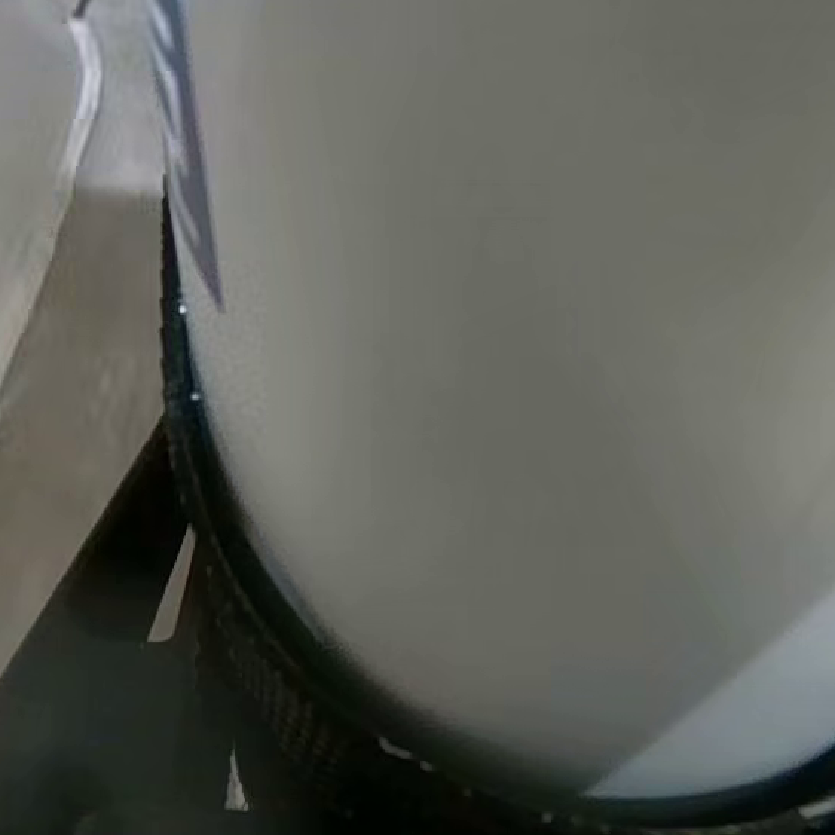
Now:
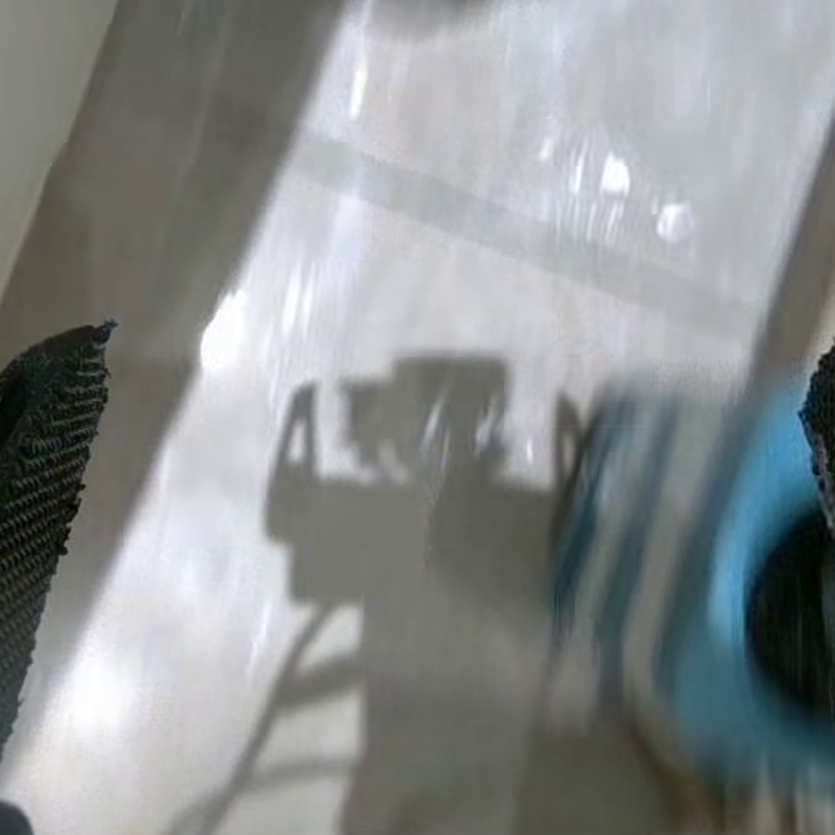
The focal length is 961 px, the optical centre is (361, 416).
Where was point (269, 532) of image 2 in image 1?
out of view
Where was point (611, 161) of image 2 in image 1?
out of view
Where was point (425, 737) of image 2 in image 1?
out of view
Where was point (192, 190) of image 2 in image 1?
out of view
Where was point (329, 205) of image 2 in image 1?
out of view
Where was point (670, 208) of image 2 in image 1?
out of view
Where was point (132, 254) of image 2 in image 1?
out of view
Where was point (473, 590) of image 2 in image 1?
out of view
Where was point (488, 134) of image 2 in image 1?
out of view
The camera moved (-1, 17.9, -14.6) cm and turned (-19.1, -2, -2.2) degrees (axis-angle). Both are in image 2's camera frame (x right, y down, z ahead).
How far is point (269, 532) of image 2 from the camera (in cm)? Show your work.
Match in image 1: out of view, so can't triangulate
Depth by eye ≈ 40.0 cm
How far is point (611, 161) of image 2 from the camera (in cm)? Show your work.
Match in image 1: out of view, so can't triangulate
Depth by eye ≈ 39.0 cm
